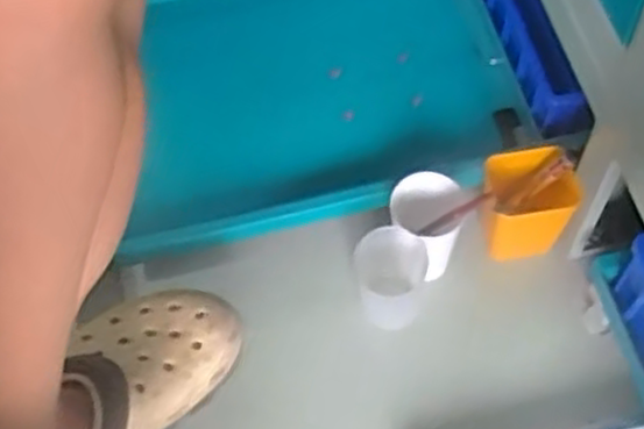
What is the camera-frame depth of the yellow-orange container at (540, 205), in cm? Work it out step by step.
Edges: (532, 147), (532, 256)
True span across the line of sight ≈ 9.7 cm
Apparent span = 256 − 147 = 109 px
Focal length ≈ 860 px
Distance from the camera = focal length × true span ÷ apparent span = 860 × 9.7 ÷ 109 = 76.5 cm
